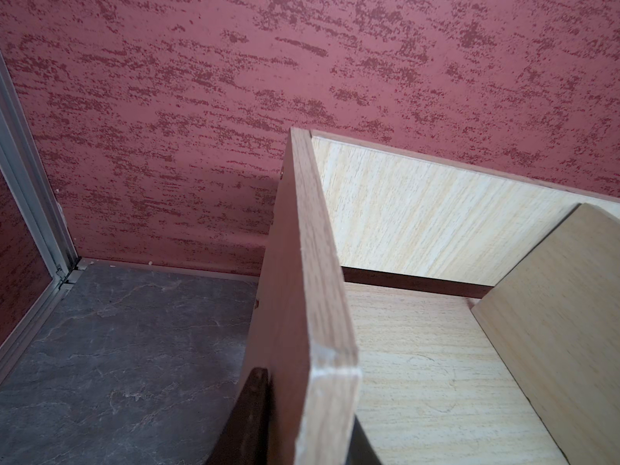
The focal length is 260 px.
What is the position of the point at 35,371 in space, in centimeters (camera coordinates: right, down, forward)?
(-35.8, 16.9, 31.5)

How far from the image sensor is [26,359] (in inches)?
12.64

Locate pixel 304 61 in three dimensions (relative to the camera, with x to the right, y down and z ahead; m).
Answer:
(-0.008, -0.201, 0.327)

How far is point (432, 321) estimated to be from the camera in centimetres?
22.7

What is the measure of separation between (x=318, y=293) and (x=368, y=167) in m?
0.100

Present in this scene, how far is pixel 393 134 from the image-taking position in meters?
0.400

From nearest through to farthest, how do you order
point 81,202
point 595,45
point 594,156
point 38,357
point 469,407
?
point 469,407 → point 38,357 → point 595,45 → point 81,202 → point 594,156

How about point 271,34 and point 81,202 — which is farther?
point 81,202

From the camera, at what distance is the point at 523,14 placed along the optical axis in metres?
0.326

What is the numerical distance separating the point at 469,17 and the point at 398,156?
0.976 ft

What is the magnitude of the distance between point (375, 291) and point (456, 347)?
7.1cm

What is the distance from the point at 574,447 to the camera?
171mm

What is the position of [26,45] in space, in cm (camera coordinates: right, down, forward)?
(-33.2, -20.5, 28.1)

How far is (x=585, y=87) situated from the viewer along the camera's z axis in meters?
0.391

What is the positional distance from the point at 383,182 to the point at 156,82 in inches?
12.91

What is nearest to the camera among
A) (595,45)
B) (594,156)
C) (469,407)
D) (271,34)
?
(469,407)

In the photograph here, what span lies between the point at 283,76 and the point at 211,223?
0.262m

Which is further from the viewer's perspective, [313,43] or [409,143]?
[409,143]

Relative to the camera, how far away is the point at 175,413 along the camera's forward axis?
328 millimetres

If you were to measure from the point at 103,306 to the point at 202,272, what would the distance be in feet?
0.529

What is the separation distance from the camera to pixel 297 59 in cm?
32.4

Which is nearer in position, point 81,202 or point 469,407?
point 469,407

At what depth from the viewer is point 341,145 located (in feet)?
0.464
